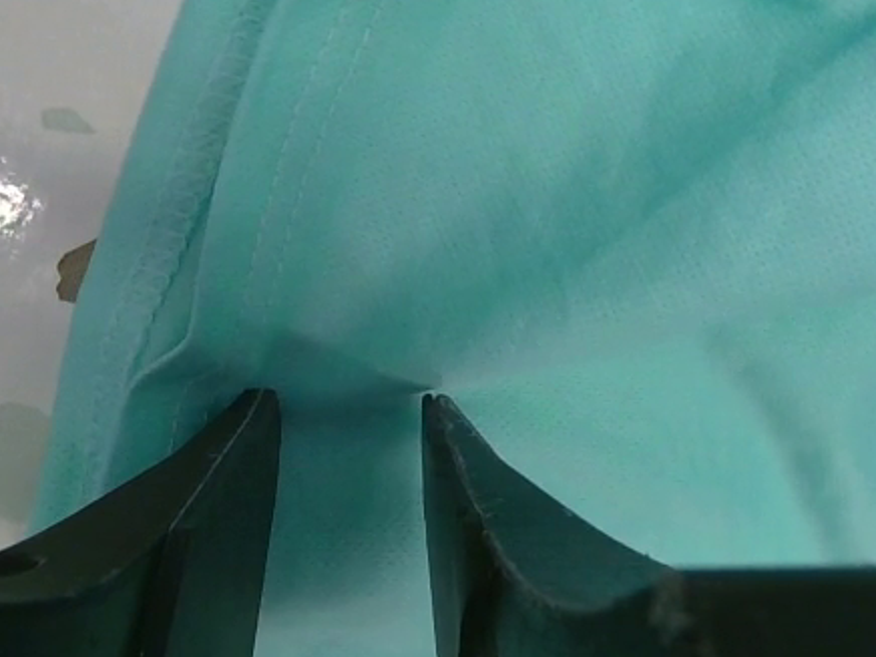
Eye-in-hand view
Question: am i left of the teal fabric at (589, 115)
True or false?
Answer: true

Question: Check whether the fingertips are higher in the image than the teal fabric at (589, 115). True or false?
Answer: false

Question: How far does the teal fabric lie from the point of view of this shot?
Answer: about 143 millimetres

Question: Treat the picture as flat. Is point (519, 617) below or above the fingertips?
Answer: below

